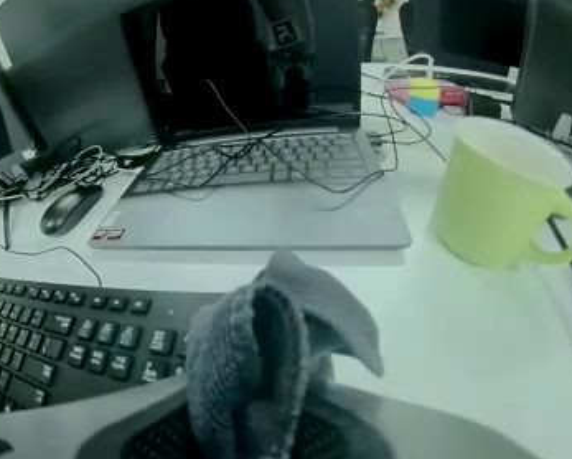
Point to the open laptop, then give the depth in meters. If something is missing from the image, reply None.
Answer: (256, 118), 0.339 m
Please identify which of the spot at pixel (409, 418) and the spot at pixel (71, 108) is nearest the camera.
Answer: the spot at pixel (409, 418)
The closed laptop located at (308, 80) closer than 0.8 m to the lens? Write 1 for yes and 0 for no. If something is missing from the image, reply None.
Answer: None
